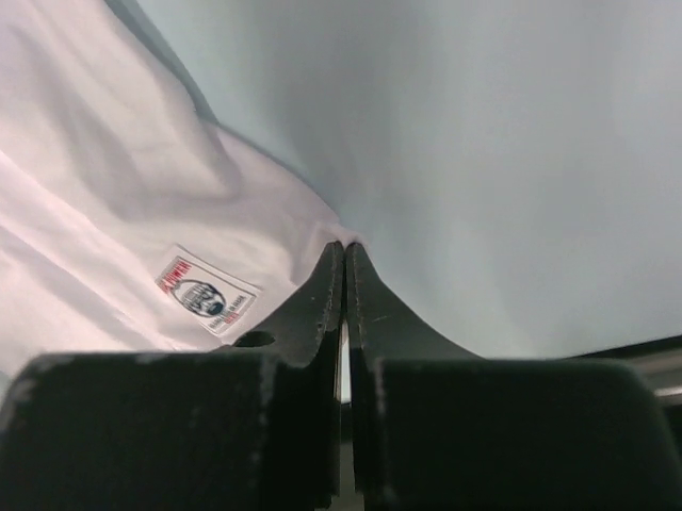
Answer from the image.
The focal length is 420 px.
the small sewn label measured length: 4 cm
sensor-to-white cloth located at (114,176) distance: 16 cm
